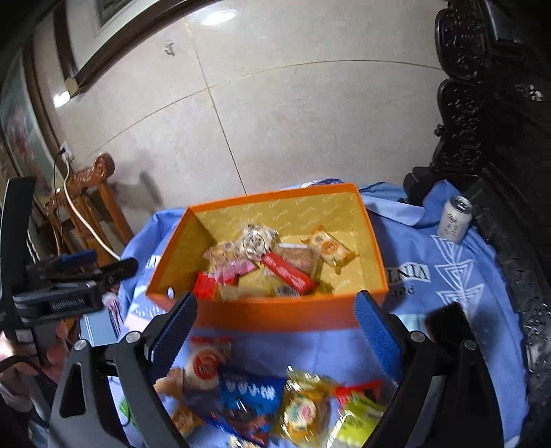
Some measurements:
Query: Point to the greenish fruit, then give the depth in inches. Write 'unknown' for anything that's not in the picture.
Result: unknown
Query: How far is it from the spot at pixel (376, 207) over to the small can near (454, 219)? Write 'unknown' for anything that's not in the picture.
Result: 6.9 inches
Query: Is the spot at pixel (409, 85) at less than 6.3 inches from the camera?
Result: no
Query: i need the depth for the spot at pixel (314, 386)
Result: 8.6 inches
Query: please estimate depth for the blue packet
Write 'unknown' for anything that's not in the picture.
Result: 7.8 inches
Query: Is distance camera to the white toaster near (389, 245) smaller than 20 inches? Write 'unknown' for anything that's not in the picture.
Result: unknown
